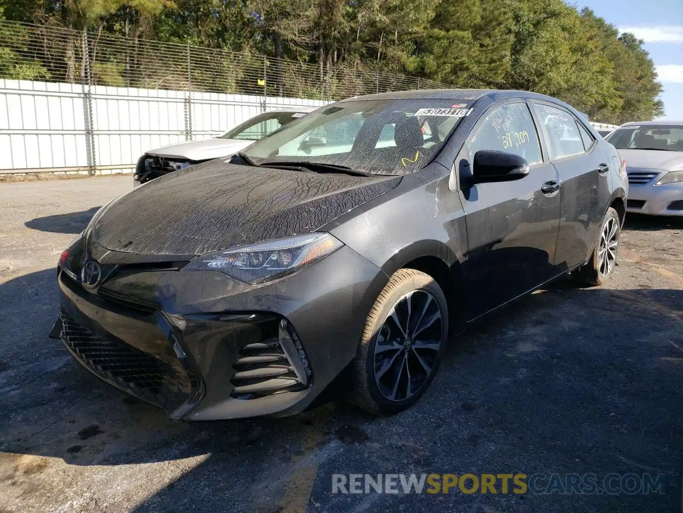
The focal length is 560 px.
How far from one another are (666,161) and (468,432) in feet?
22.6

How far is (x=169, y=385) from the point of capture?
2.29 meters

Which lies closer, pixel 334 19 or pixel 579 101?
pixel 334 19

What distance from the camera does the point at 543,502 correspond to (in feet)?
7.36

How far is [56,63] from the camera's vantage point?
42.9 feet

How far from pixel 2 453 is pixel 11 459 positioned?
0.07 metres

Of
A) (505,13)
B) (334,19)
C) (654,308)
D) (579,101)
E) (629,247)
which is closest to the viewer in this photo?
(654,308)

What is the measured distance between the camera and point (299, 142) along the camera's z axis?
12.4 ft

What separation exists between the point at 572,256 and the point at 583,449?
1975 millimetres

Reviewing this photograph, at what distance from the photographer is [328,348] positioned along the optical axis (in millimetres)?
2373

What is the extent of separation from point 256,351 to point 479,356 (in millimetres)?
1793

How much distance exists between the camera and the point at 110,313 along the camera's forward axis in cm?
234

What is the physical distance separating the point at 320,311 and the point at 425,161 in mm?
1182

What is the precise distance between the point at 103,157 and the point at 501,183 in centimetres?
1262

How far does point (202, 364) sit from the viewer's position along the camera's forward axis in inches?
86.1

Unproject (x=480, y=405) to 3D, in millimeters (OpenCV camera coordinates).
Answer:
(730, 779, 2947)

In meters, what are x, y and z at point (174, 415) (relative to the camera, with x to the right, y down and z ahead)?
(-0.66, 0.63, 2.24)

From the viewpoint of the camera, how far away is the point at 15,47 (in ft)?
40.5

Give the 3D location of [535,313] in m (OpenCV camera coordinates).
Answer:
(1.52, 0.44, 4.39)

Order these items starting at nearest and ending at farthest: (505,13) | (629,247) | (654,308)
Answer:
(654,308), (629,247), (505,13)

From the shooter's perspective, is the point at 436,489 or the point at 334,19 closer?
the point at 436,489

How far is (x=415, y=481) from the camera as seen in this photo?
234 cm

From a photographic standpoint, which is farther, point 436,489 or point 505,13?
point 505,13
